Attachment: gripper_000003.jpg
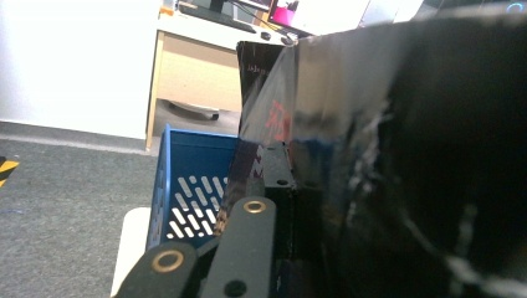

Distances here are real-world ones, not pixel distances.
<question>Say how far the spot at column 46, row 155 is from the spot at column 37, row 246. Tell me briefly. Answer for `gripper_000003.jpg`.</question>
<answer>Just about 0.53 m.</answer>
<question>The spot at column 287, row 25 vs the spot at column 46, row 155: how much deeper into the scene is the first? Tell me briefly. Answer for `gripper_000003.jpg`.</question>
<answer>Roughly 0.47 m.</answer>
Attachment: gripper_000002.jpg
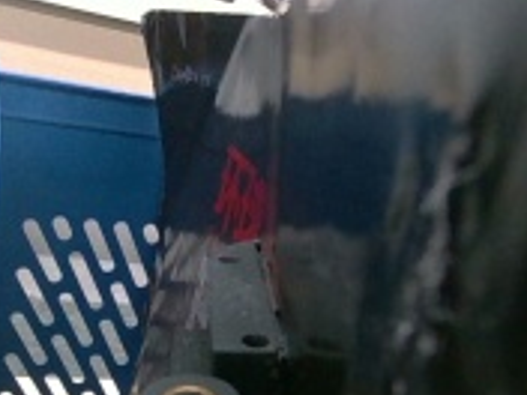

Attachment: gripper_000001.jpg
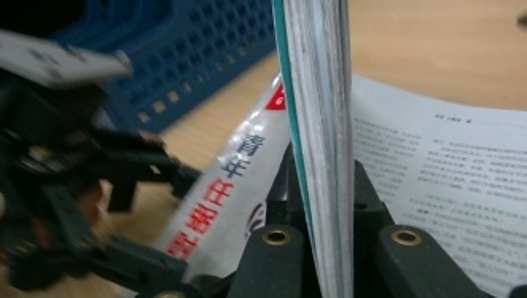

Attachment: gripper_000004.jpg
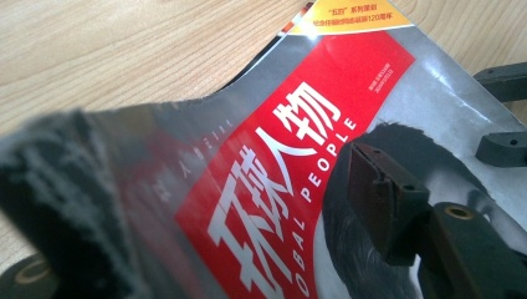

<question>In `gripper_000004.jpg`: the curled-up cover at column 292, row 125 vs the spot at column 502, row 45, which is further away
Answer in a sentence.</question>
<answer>The spot at column 502, row 45 is further.</answer>
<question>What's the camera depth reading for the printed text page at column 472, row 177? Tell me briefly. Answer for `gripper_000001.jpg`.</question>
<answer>Close to 0.20 m.</answer>
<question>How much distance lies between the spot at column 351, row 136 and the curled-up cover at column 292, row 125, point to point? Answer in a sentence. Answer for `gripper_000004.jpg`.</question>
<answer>The distance is about 0.03 m.</answer>
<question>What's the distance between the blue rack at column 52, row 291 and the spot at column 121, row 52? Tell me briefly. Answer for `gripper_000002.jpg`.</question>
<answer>Around 1.29 m, point to point.</answer>
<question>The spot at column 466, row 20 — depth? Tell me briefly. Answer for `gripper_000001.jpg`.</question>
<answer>Approximately 0.35 m.</answer>
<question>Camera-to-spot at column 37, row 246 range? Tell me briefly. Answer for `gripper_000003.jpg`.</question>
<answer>0.96 m from the camera.</answer>
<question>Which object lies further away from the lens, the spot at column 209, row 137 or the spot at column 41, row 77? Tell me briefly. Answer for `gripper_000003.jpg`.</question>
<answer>Farther: the spot at column 41, row 77</answer>
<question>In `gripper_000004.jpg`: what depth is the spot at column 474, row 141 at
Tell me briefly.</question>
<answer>Roughly 0.15 m from the viewpoint.</answer>
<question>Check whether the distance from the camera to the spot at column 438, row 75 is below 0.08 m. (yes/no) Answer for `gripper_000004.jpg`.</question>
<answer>No</answer>
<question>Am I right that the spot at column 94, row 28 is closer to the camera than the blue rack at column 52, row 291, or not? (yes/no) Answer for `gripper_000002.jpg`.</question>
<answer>No</answer>
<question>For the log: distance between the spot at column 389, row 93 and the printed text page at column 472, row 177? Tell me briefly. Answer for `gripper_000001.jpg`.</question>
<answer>About 0.12 m.</answer>
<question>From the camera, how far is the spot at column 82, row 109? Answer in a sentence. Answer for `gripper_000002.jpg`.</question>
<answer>It's roughly 0.20 m from the lens.</answer>
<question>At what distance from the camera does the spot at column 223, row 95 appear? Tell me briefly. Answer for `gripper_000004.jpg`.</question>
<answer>0.13 m from the camera.</answer>
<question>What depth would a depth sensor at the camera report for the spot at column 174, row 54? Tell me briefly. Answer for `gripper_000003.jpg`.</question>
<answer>Maybe 1.35 m.</answer>
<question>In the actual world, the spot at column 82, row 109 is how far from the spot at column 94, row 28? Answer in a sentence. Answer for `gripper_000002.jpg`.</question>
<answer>It's about 1.28 m.</answer>
